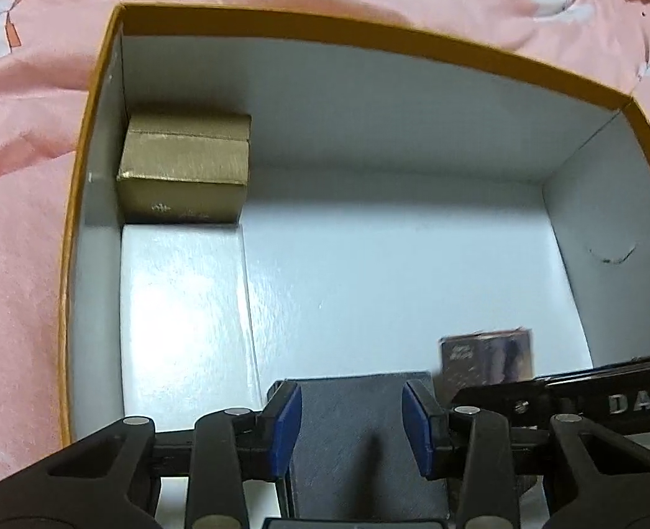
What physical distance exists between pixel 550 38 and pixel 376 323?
42.6cm

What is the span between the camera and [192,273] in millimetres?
205

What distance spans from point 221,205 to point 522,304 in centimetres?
20.0

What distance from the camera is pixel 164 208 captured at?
0.665 ft

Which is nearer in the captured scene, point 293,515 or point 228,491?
point 228,491

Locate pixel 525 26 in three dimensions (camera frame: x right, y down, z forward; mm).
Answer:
(220, -270, 438)

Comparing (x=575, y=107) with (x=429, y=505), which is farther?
(x=575, y=107)

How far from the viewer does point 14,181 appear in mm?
169

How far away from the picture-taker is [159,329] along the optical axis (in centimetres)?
19.0

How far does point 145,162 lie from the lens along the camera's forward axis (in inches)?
7.40

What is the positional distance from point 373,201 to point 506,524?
23.8cm

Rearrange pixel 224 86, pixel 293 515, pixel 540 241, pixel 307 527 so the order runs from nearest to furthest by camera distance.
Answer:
pixel 307 527 → pixel 293 515 → pixel 224 86 → pixel 540 241

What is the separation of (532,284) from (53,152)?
299 mm

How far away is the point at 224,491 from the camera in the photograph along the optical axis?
0.227 ft

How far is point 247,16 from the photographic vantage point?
0.556 ft

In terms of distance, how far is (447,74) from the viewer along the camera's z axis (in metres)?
0.215

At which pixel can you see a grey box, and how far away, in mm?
(358,457), 187 mm

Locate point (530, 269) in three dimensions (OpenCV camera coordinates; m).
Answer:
(0.141, 0.003, 0.298)
